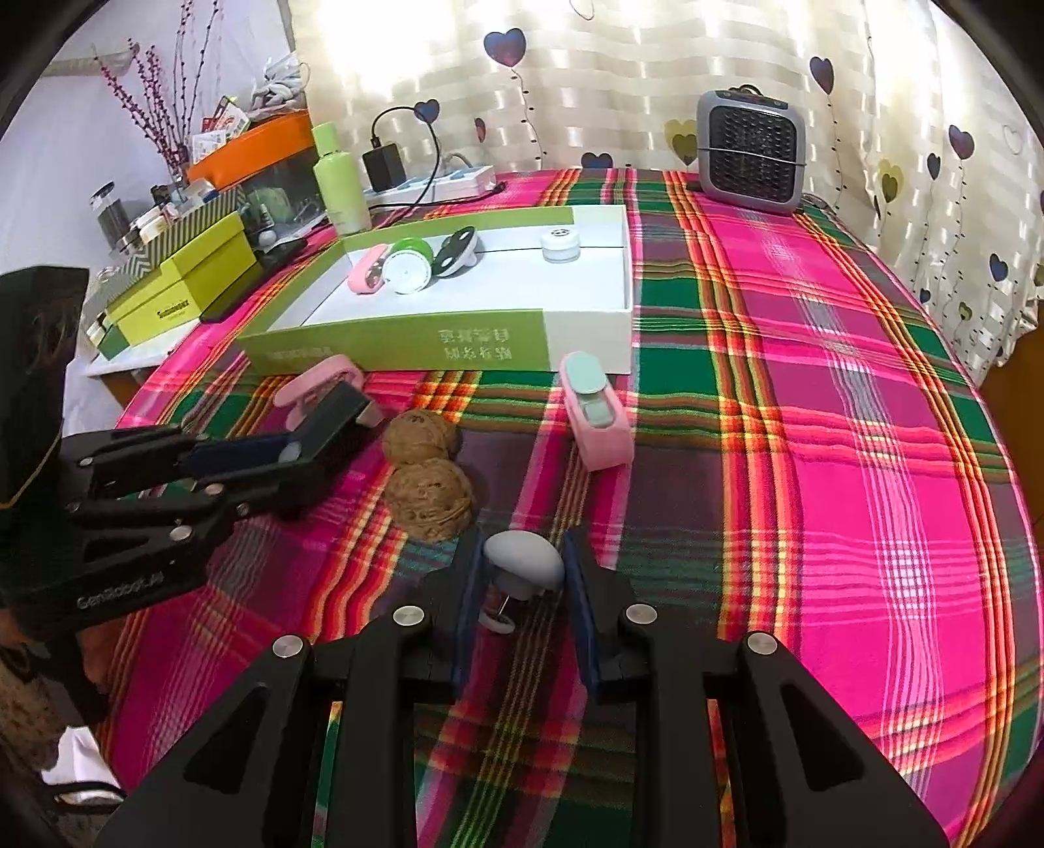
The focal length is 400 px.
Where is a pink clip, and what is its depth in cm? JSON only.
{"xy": [607, 445], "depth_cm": 13.7}
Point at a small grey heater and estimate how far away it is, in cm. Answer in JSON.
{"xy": [752, 136], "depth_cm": 26.0}
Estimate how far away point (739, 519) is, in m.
0.125
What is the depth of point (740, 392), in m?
0.162
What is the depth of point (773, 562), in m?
0.111
